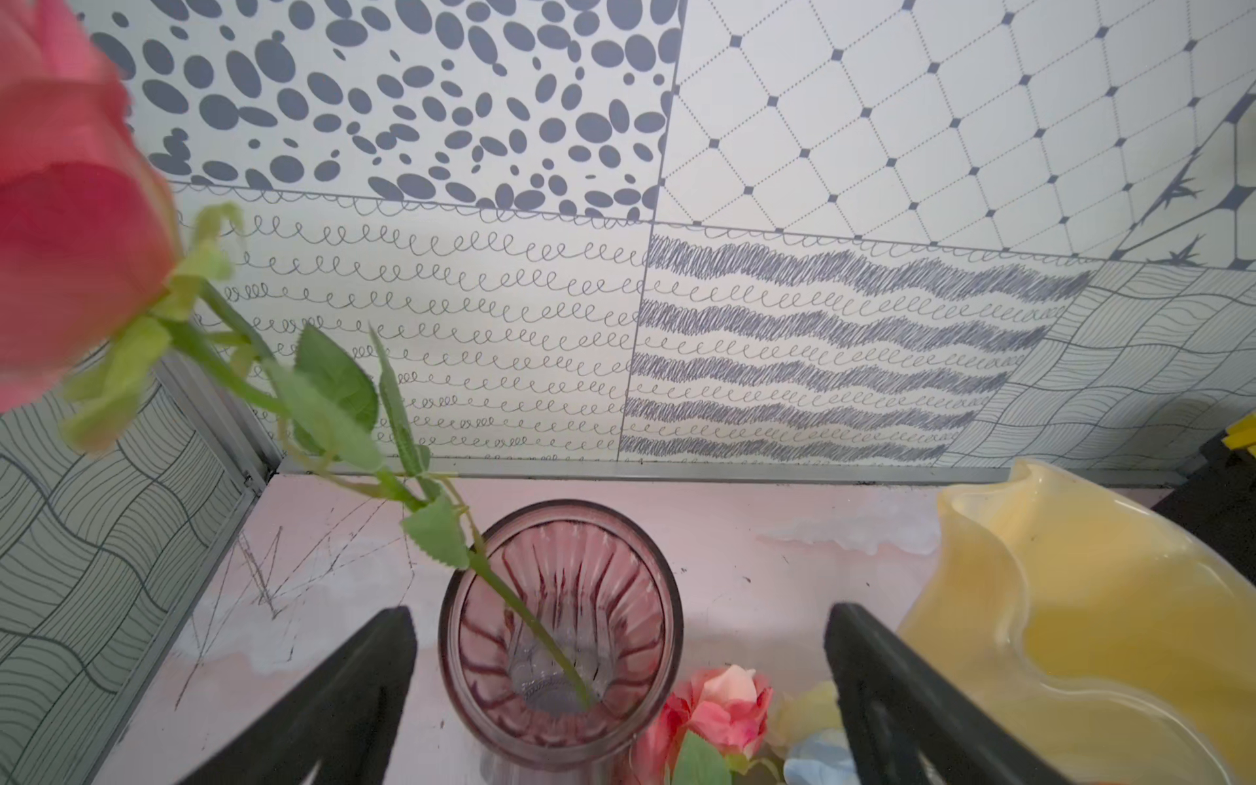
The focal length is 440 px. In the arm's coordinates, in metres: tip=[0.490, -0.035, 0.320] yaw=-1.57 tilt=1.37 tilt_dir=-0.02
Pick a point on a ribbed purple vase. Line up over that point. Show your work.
Ribbed purple vase: at (582, 565)
Where the gripper would land: (601, 758)
Error right in the picture ≈ -0.011 m
Error up in the picture ≈ 0.076 m
Picture right, in the arm's axes = (cos(yaw), sin(yaw)) = (cos(-1.57), sin(-1.57)) = (0.001, -1.000)
Picture up, in the arm's axes = (-sin(yaw), cos(yaw)) = (1.000, 0.001)
Move = error right × picture right + error up × picture up = -0.011 × (0.001, -1.000) + 0.076 × (1.000, 0.001) = (0.076, 0.011) m
Goal = tip + move = (0.490, -0.035) + (0.076, 0.011) = (0.566, -0.024) m
Distance to move = √(0.076² + 0.011²) = 0.077 m
Lined up before the move (within 0.02 m)? 0.077 ≥ 0.02, so no
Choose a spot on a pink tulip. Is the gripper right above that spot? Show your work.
Pink tulip: at (717, 707)
Where the gripper would land: (601, 758)
Error right in the picture ≈ 0.082 m
Error up in the picture ≈ 0.061 m
Picture right, in the arm's axes = (cos(yaw), sin(yaw)) = (cos(-1.57), sin(-1.57)) = (0.001, -1.000)
Picture up, in the arm's axes = (-sin(yaw), cos(yaw)) = (1.000, 0.001)
Move = error right × picture right + error up × picture up = 0.082 × (0.001, -1.000) + 0.061 × (1.000, 0.001) = (0.061, -0.082) m
Goal = tip + move = (0.490, -0.035) + (0.061, -0.082) = (0.551, -0.117) m
Distance to move = √(0.061² + (-0.082)²) = 0.102 m
Lined up (within 0.02 m)? 0.102 ≥ 0.02, so no
